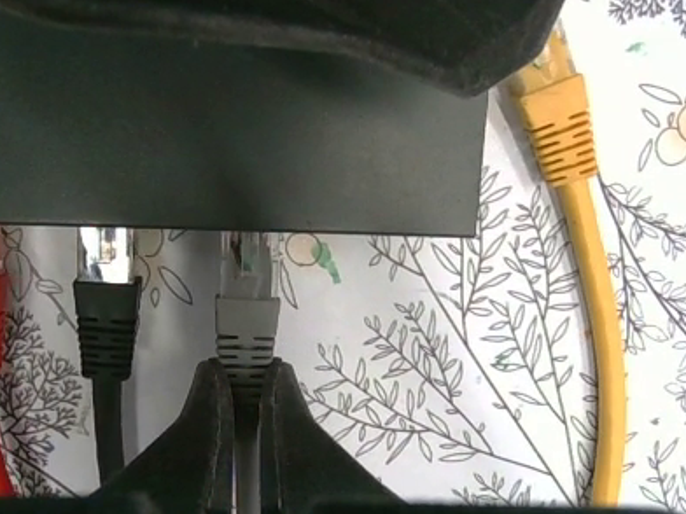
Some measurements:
The camera is separated from the plug seen at (249, 320) by 5 in.
Judging by eye, the spot at (345, 121) is 5 in from the camera.
From the lens, the box seen at (48, 93) is about 5 in away.
